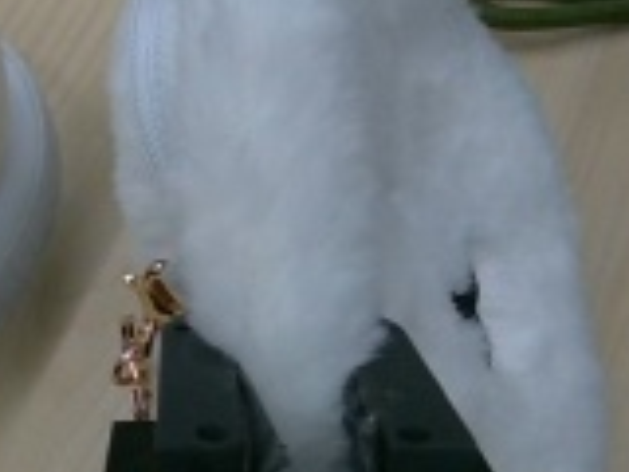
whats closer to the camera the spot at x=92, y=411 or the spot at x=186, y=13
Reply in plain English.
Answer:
I'd say the spot at x=186, y=13.
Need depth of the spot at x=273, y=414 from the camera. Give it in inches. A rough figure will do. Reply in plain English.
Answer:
Around 4in.
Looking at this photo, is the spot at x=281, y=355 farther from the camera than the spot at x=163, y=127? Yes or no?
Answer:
No
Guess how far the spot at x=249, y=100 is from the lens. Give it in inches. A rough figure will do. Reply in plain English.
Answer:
I'd estimate 4in.
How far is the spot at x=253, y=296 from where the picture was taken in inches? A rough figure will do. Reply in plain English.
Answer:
About 4in.
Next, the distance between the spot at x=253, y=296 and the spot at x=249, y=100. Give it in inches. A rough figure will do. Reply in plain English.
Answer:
roughly 1in
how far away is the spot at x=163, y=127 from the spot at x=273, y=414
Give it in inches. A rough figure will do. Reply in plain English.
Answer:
I get 2in.
